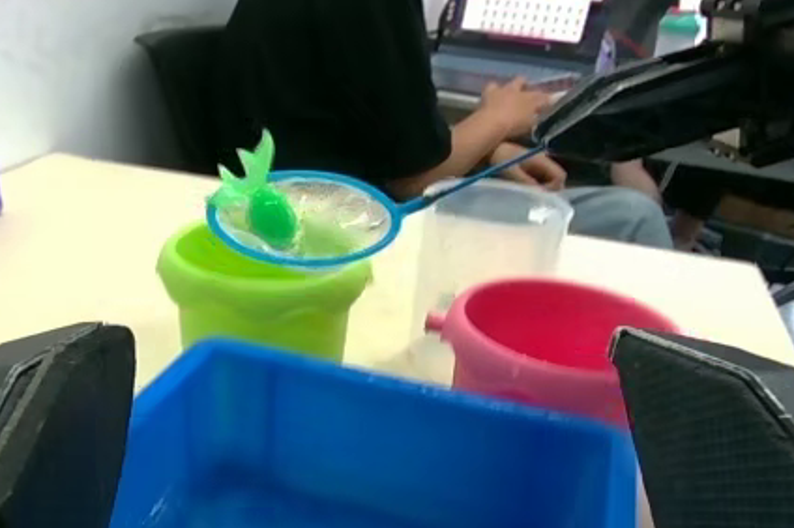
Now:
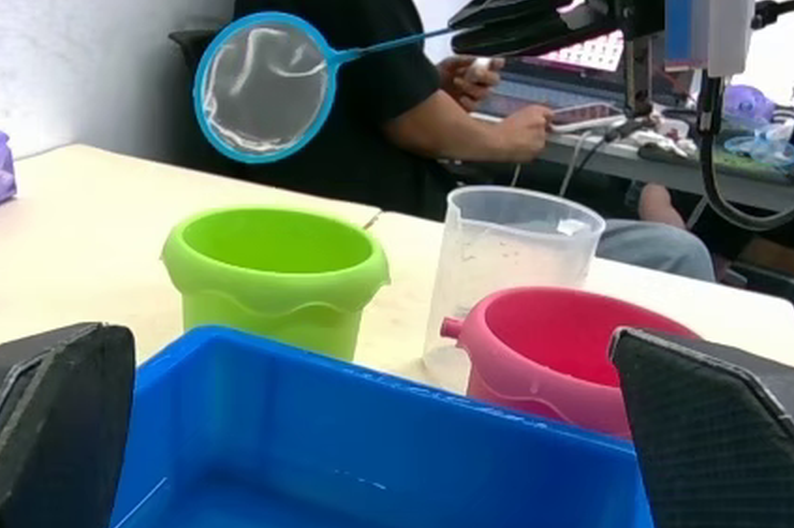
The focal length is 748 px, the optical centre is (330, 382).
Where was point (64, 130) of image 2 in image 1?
[42, 139]
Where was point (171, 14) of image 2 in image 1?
[138, 15]
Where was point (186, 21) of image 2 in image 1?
[153, 21]
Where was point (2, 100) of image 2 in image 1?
out of view
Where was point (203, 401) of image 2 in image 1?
[208, 409]
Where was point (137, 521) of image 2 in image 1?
[157, 524]
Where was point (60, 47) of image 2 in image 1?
[32, 59]
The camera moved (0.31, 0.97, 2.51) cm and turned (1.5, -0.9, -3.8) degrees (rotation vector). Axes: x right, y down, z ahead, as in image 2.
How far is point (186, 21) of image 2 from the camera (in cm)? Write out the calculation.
Match in image 1: (153, 21)
Lens distortion: small
Without the rotation = (153, 21) rotated by (-1.5, 0.9, 3.8) degrees = (191, 36)
Parallax in y = 36 - 21 = 15 px
Pixels from centre = 36 - 382 = -346 px
Depth = (focal length * move down - pixels from centre * move ahead) / parallax = (748 * 0.97 - (-346) * 2.51) / 15 = (725.56 - (-868.46)) / 15 = 1594.02 / 15 = 106.3 cm
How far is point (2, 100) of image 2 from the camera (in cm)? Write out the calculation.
Match in image 1: out of view, so can't triangulate
Estimated depth ≈ 81.1 cm
